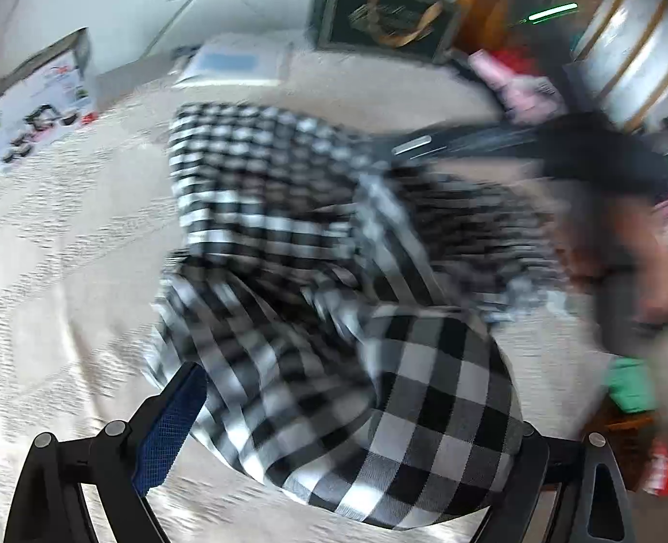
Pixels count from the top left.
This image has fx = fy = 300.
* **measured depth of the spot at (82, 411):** 7.3 in
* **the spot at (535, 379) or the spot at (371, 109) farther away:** The spot at (371, 109)
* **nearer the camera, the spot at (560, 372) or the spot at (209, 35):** The spot at (560, 372)
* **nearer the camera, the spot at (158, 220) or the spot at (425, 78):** The spot at (158, 220)
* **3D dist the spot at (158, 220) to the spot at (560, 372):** 20.5 in
